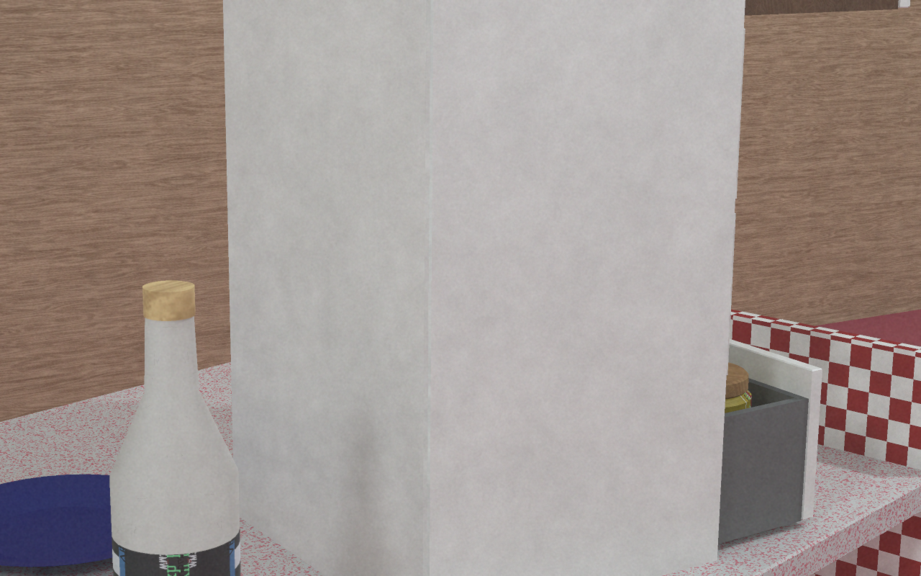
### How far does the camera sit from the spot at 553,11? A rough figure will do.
roughly 1.1 m

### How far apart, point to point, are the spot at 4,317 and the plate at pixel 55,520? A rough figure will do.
roughly 2.5 m

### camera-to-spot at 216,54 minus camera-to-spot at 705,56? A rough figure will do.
roughly 2.7 m

